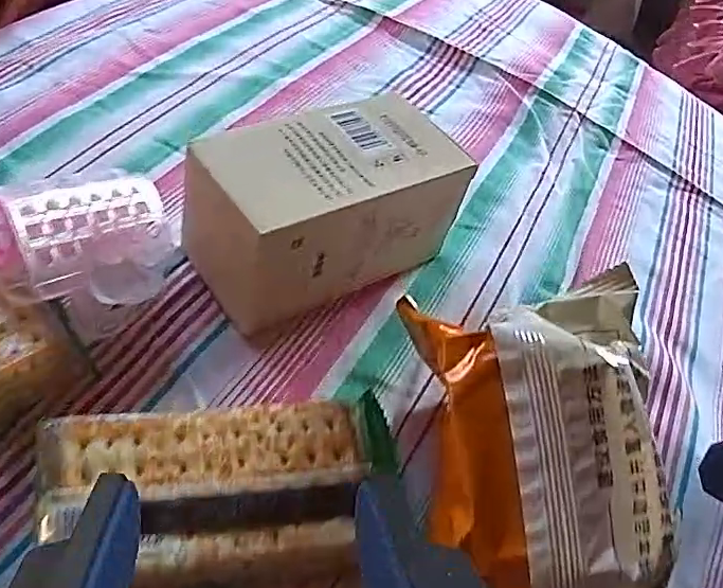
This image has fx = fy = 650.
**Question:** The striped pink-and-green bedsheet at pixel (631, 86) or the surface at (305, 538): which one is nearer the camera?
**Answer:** the surface at (305, 538)

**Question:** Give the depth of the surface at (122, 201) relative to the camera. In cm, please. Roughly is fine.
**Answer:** 22 centimeters

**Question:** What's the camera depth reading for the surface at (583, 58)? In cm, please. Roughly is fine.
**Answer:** 48 centimeters

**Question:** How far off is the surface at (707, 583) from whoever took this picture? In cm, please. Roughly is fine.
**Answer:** 19 centimeters

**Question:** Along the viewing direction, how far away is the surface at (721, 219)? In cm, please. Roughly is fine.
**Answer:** 37 centimeters

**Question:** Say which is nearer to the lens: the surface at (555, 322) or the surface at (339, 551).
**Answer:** the surface at (339, 551)

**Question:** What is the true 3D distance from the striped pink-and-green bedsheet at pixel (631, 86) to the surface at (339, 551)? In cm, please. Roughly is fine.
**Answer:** 44 centimeters

